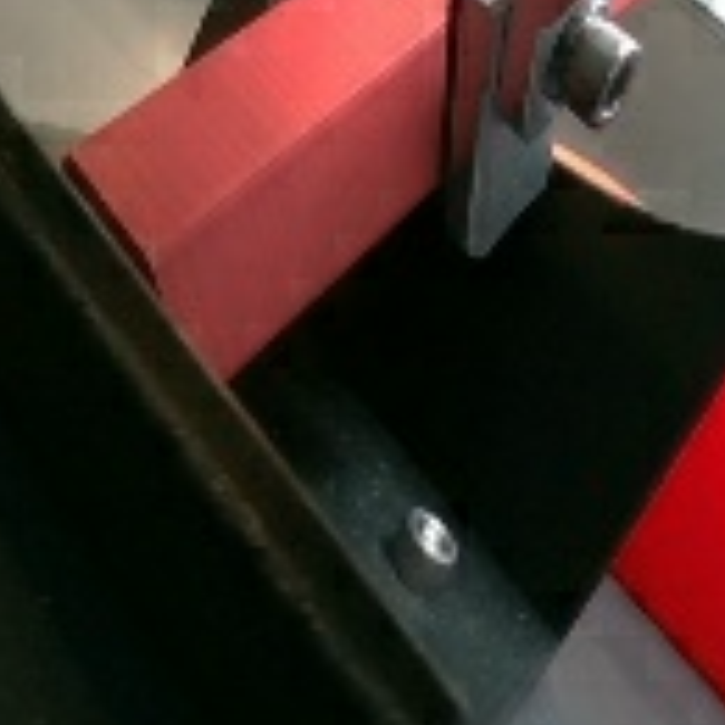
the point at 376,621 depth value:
6.7 centimeters
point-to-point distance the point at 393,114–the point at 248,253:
2.7 centimeters
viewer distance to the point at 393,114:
12.3 centimeters
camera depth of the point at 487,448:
16.2 centimeters
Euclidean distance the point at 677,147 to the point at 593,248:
43.9 centimeters
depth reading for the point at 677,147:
55.0 centimeters
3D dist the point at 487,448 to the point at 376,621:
9.8 centimeters
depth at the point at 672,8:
55.8 centimeters
